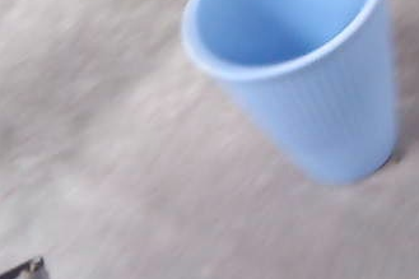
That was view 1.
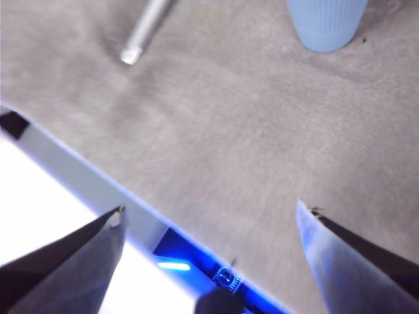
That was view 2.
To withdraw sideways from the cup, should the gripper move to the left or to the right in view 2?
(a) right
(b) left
b
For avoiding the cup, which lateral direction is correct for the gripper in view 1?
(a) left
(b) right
a
